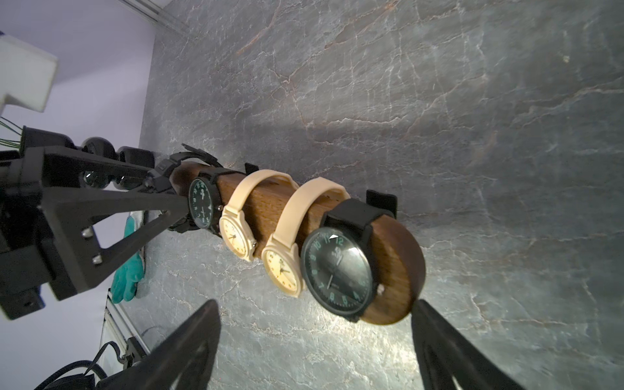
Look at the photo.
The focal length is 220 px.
Tell me the sideways distance I'd have to cover to line up with the black watch at (339, 263). I need it in cm. Return JSON. Use signs: + is right.
=> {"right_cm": 1.1}
Looking down from my wrist, is the chunky watch at (280, 252) off to my left? Return JSON.
=> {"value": true}
Vertically, in the gripper's view, how far is the black watch at (339, 263) from the jaws' center line? I need it in cm. Return JSON. Count down as positive.
=> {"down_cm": -1.6}
What's the forward offset of the black watch at (339, 263) from the fingertips along the tool axis? I need it in cm. Return JSON.
=> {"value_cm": 1.2}
